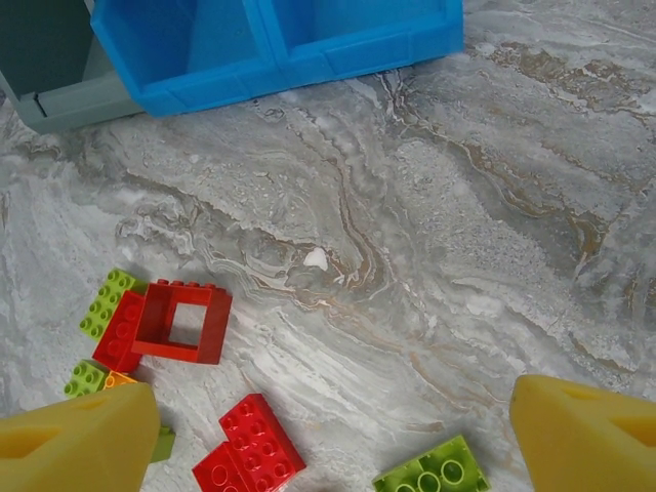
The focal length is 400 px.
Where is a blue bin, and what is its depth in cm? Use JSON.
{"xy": [186, 55], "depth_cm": 44.4}
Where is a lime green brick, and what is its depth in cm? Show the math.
Position in the image: (119, 281)
Edge pixels: (94, 338), (130, 276)
Size in the image = sqrt((130 - 94)^2 + (338 - 276)^2) = 72 px
Real size ≈ 6.1 cm
Distance from the camera = focal length * real size / size in the image = 400 * 6.1 / 72 = 33.9 cm
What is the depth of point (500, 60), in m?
0.337
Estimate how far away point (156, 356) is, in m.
0.314
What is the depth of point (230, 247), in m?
0.360
